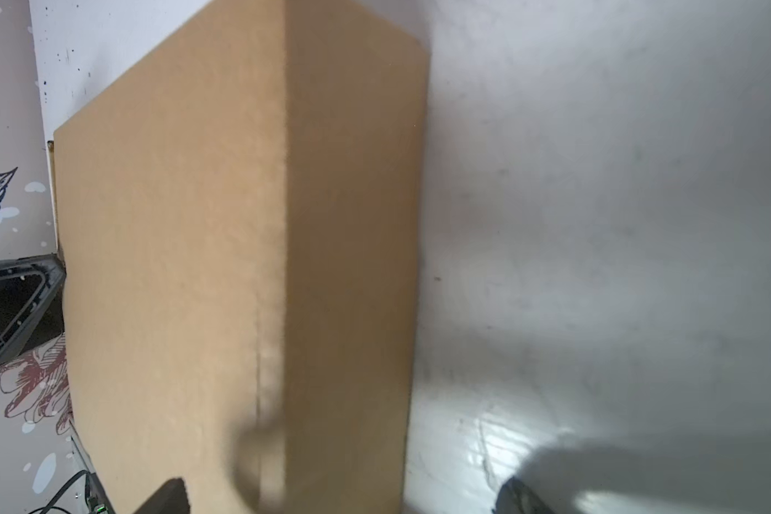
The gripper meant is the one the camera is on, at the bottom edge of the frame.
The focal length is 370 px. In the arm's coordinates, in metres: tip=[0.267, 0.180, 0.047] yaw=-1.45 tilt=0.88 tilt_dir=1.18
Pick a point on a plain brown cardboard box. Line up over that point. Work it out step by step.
Plain brown cardboard box: pixel (237, 183)
Where the gripper would land: (424, 444)
Error right in the picture ≈ -0.014 m
Error up in the picture ≈ 0.072 m
Picture right, in the arm's axes = (cos(yaw), sin(yaw)) = (cos(-1.45), sin(-1.45)) = (0.121, -0.993)
Picture up, in the arm's axes = (-sin(yaw), cos(yaw)) = (0.993, 0.121)
Move = error right * picture right + error up * picture up = -0.014 * (0.121, -0.993) + 0.072 * (0.993, 0.121) = (0.070, 0.023) m
New position = tip + move = (0.267, 0.180) + (0.070, 0.023) = (0.337, 0.203) m
Distance to move = sqrt(0.070^2 + 0.023^2) = 0.074 m
Lined up already (within 0.02 m)? 0.074 >= 0.02, so no
